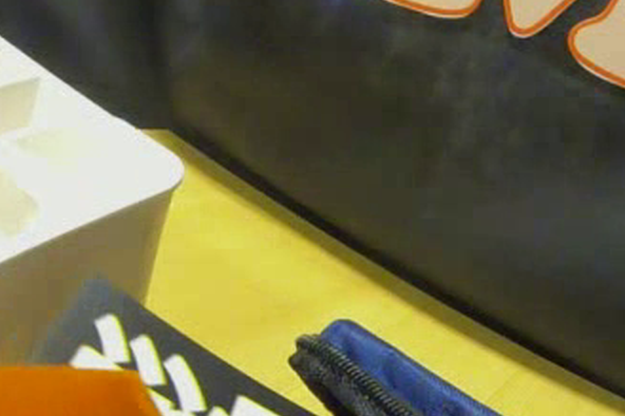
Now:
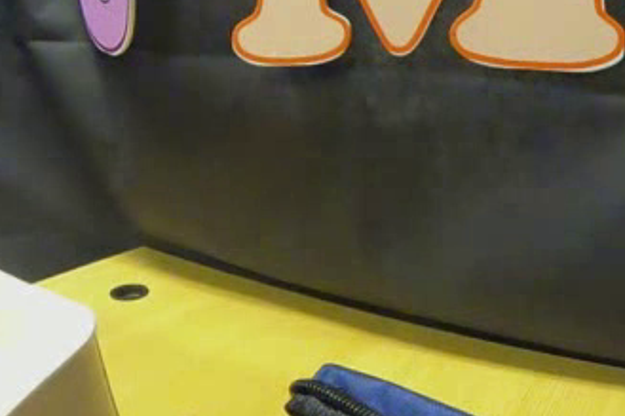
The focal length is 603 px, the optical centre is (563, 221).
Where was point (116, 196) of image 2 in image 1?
[170, 73]
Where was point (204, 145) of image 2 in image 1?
[286, 58]
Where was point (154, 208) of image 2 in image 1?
[205, 96]
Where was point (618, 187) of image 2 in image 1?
out of view
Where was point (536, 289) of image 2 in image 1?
[545, 287]
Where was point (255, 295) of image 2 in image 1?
[271, 214]
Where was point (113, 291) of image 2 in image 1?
hidden
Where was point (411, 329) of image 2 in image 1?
[410, 290]
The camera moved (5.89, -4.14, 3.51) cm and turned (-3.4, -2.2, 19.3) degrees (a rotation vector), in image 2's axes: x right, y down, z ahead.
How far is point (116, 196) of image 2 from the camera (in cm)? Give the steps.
Same point in image 1: (170, 73)
Lens distortion: too large to triangulate
Depth by eye: about 73.0 cm
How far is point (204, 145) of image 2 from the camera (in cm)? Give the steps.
Same point in image 1: (286, 58)
Lens distortion: too large to triangulate
Depth by eye: about 66.2 cm
